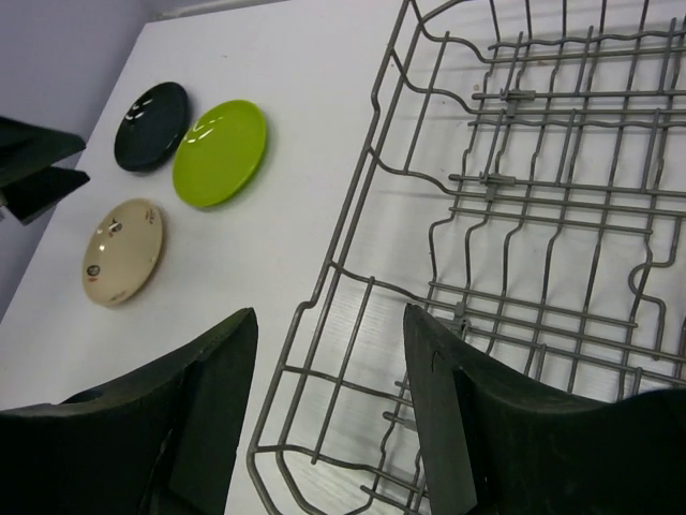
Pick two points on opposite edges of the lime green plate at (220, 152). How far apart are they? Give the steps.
Actual size: about 14.8 cm
Edge pixels: (180, 196), (259, 110)
Size in the image = sqrt((259 - 180)^2 + (196 - 110)^2) = 117 px
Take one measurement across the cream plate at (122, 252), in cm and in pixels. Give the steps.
Actual size: about 15.0 cm
Edge pixels: (100, 303), (146, 199)
Size in the image = sqrt((146 - 100)^2 + (303 - 199)^2) = 114 px
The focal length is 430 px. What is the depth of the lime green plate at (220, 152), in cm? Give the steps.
Distance from the camera = focal length * actual size / size in the image = 430 * 14.8 / 117 = 54.4 cm
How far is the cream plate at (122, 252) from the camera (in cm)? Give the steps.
Distance from the camera = focal length * actual size / size in the image = 430 * 15.0 / 114 = 56.6 cm
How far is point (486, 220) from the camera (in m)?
0.359
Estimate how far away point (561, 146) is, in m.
0.350
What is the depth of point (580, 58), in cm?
36.5
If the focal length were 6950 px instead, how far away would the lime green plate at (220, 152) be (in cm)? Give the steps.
Distance from the camera = focal length * actual size / size in the image = 6950 * 14.8 / 117 = 879.1 cm
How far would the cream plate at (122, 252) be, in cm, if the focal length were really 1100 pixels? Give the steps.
Distance from the camera = focal length * actual size / size in the image = 1100 * 15.0 / 114 = 144.7 cm
